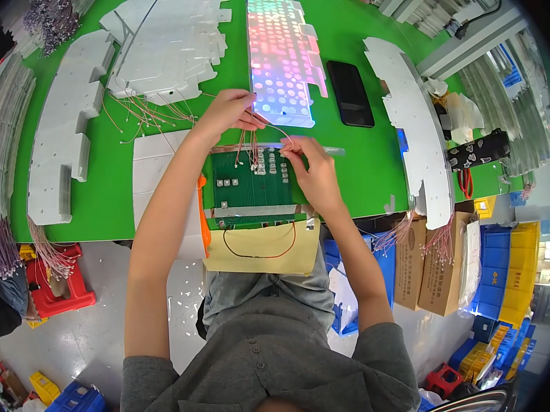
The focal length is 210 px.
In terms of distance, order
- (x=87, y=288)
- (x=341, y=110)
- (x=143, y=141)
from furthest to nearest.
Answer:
(x=87, y=288) → (x=341, y=110) → (x=143, y=141)

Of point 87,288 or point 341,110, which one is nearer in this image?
point 341,110

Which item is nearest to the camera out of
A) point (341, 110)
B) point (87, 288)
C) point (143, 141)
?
point (143, 141)

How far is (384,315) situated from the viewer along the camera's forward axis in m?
0.301

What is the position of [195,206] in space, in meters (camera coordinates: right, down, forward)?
(-0.117, 0.000, 0.297)

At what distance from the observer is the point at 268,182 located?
32.3 centimetres

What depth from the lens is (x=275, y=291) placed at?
17.67 inches

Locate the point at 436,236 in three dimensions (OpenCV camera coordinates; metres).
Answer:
(0.400, 0.072, 0.406)

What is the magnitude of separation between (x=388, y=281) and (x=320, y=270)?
81.1cm

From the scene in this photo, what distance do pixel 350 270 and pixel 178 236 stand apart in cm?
27.9

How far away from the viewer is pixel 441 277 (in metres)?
0.687

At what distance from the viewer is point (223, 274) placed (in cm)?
45.6

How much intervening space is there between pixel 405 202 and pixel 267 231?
0.963 ft

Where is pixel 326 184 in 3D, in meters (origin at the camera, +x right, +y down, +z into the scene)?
(0.072, -0.029, 0.289)

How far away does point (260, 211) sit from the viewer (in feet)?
1.034

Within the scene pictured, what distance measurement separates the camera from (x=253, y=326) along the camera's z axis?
0.342 metres

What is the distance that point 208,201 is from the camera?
0.306m

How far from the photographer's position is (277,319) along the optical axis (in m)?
0.357

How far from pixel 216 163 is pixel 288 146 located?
0.114 meters

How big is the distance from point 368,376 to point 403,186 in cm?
35.3

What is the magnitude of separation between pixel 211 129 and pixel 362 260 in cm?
29.8

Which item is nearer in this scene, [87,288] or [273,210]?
[273,210]
